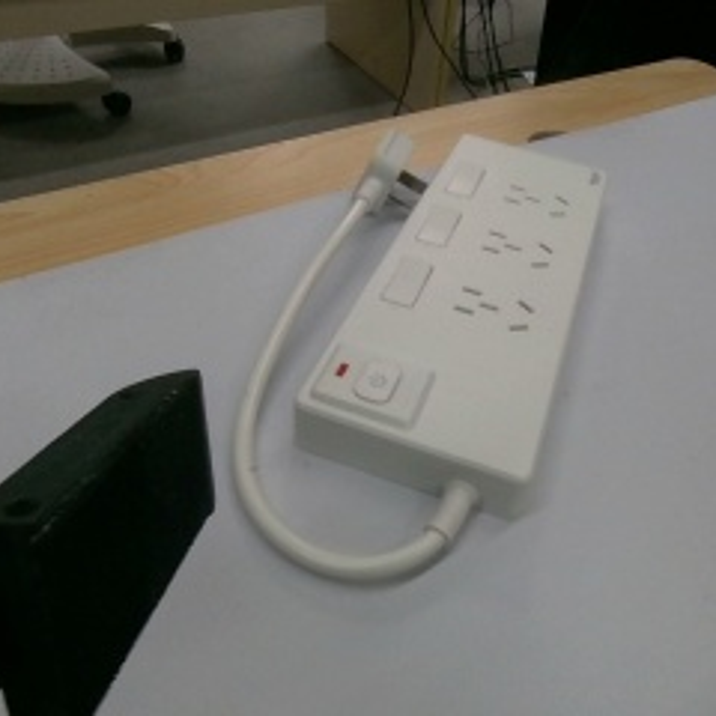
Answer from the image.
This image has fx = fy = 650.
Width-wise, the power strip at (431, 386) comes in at 8.4cm.
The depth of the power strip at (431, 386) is 23.5cm.
